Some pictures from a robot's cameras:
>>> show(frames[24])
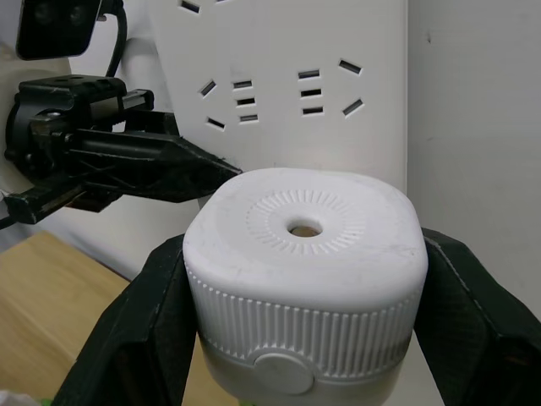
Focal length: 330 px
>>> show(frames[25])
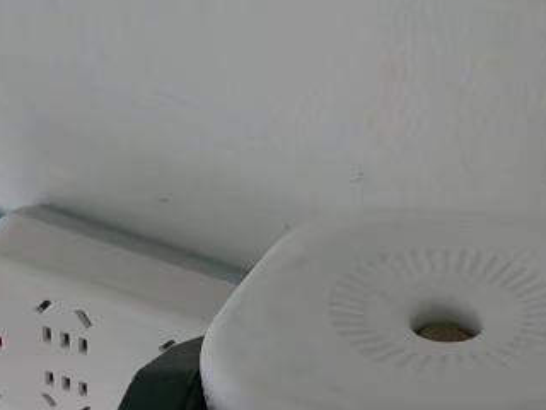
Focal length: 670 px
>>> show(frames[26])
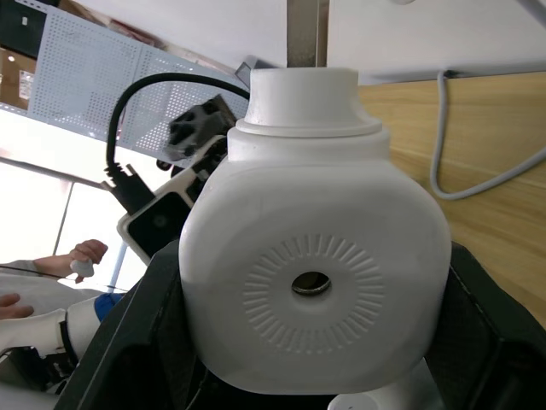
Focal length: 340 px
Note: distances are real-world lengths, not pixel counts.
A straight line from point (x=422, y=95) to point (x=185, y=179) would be 38 cm long.
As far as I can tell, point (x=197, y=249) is 7 cm from the camera.
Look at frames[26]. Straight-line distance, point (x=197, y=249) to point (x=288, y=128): 3 cm.
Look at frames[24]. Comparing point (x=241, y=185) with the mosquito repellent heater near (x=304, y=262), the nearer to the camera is the mosquito repellent heater near (x=304, y=262).
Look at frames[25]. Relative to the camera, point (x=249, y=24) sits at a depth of 17 cm.
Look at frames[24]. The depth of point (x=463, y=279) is 7 cm.
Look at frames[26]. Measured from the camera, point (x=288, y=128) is 7 cm away.
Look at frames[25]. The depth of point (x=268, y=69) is 18 cm.
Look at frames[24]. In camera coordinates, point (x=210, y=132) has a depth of 13 cm.
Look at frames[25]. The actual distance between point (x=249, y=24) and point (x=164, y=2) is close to 2 cm.
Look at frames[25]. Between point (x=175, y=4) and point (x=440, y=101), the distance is 7 cm.
